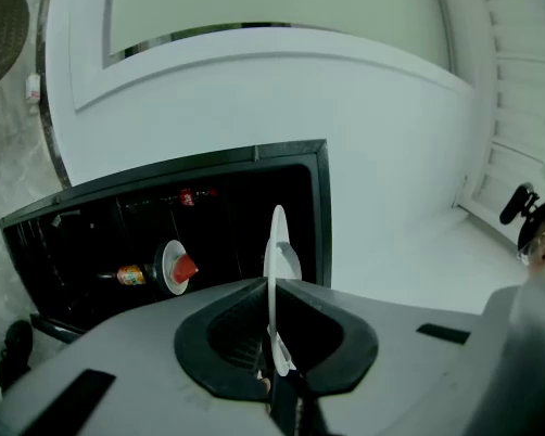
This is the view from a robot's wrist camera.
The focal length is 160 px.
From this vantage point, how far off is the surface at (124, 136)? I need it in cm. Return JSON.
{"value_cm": 39.0}

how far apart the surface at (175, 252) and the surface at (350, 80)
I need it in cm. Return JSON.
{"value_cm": 82.9}

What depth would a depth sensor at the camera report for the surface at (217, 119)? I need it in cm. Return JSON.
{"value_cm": 45.4}

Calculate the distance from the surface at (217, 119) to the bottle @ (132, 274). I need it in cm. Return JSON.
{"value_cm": 55.0}

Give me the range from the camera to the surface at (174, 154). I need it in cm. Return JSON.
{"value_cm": 46.9}

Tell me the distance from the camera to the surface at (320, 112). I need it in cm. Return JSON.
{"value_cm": 50.6}

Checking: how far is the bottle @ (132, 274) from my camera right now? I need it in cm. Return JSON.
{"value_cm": 39.2}

